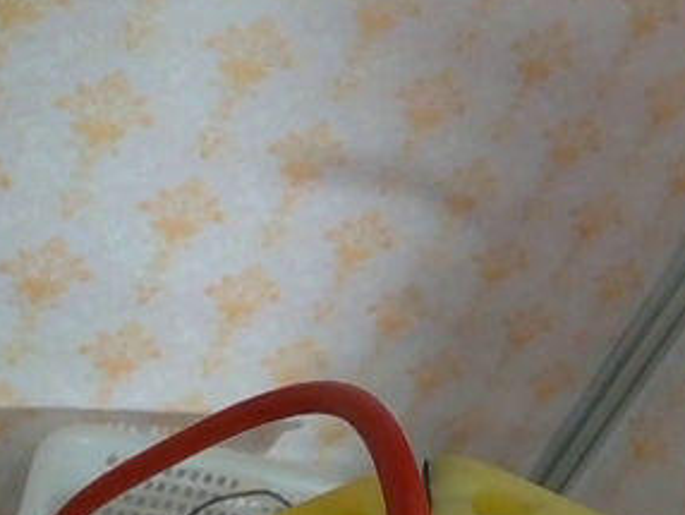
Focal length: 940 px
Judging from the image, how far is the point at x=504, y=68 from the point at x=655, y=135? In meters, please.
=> ~0.179 meters
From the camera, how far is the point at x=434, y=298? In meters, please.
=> ~0.790 meters
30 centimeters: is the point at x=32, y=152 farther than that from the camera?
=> yes
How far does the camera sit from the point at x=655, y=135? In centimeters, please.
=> ~76.6 centimeters
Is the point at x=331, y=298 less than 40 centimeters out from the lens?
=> no
